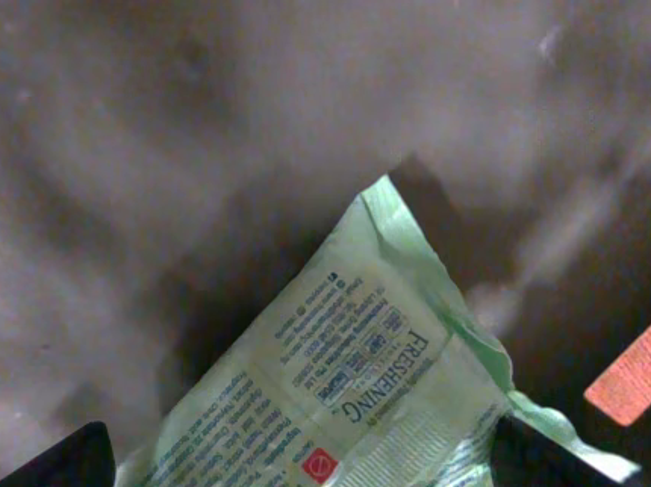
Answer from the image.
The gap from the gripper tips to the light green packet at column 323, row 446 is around 0.8cm.
